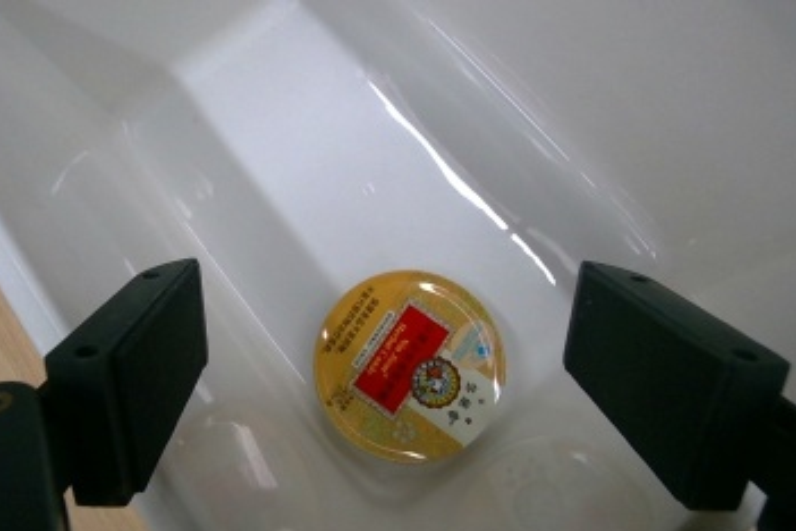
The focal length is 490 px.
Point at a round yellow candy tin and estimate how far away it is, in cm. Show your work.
Position in the image: (409, 355)
Edges: (410, 271), (410, 461)
Size in the image = 461 - 271 = 190 px
True size ≈ 7.0 cm
Distance from the camera = focal length * true size / size in the image = 490 * 7.0 / 190 = 18.1 cm
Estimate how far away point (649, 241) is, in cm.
20.1
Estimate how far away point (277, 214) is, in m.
0.226
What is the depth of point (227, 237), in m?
0.226
